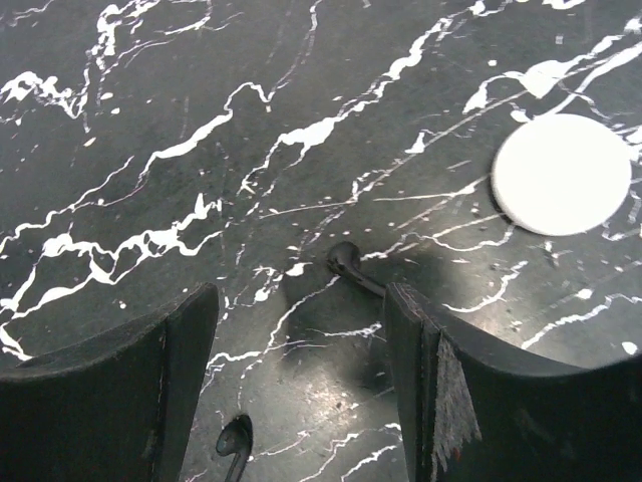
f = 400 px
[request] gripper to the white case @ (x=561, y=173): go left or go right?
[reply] right
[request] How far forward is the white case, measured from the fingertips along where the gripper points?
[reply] 4.0 cm
